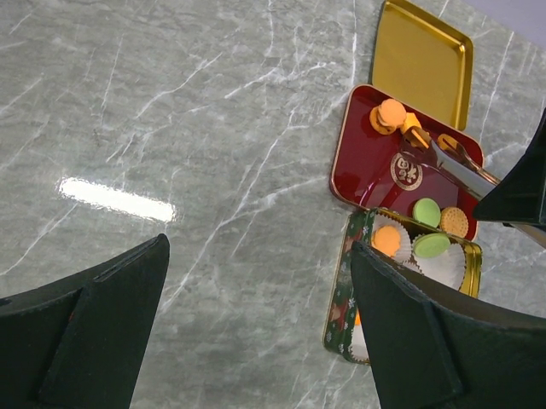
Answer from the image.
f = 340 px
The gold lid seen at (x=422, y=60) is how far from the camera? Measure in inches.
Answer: 20.1in
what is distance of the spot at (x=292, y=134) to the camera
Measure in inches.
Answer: 16.3in
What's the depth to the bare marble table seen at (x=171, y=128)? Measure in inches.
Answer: 14.3in
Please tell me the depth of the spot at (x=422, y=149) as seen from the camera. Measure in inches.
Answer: 17.3in
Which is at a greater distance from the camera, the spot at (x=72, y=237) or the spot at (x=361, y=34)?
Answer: The spot at (x=361, y=34)
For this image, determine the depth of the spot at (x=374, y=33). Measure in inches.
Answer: 19.2in
